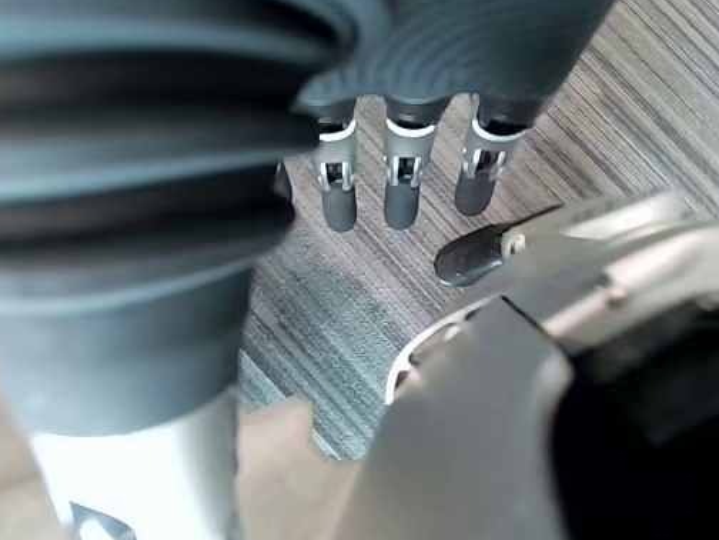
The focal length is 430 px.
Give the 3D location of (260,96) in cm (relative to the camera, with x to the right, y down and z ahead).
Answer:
(-1.3, -2.3, 5.7)

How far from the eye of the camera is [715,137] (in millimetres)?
527

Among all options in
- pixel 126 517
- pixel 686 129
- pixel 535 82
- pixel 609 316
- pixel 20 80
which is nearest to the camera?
pixel 20 80

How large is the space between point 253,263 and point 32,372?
0.110 ft

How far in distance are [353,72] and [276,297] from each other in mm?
611

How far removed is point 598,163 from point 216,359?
60.1cm

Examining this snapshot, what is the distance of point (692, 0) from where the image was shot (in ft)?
1.702

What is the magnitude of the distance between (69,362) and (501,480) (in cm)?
8.4

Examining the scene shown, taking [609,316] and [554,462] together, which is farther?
[609,316]

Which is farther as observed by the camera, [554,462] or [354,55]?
[554,462]

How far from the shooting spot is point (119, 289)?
0.172 feet

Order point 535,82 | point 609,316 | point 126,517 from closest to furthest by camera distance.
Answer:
point 126,517 < point 535,82 < point 609,316

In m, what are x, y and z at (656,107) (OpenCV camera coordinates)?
(0.356, -0.194, 0.537)

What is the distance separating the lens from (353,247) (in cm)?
63.8

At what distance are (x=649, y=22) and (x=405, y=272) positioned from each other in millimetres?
417

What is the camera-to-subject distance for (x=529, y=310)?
0.135m

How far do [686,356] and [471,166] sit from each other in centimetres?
9.5

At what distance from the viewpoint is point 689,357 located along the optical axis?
0.118 meters

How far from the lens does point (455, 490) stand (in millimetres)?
96

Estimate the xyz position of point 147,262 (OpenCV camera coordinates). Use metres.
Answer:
(-0.026, -0.001, 0.053)

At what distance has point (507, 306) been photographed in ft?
0.449

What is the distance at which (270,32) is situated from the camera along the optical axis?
0.171ft

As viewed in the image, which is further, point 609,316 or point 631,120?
point 631,120
